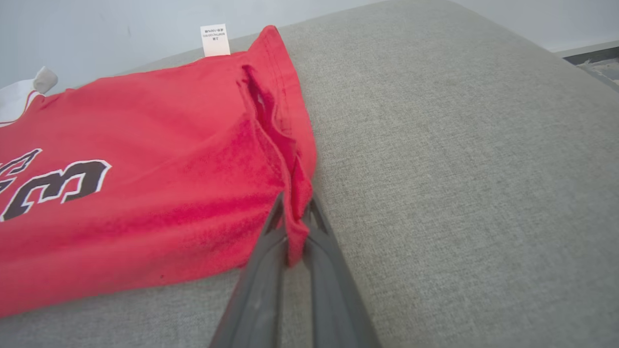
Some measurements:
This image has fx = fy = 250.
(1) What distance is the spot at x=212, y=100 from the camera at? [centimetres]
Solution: around 18.5 centimetres
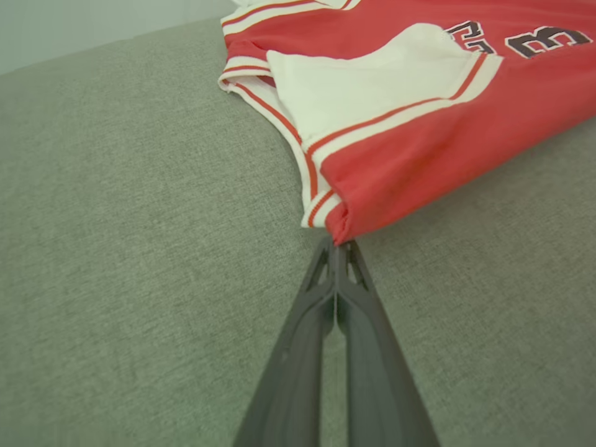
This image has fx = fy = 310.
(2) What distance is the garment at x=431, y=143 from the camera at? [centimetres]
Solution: around 13.5 centimetres
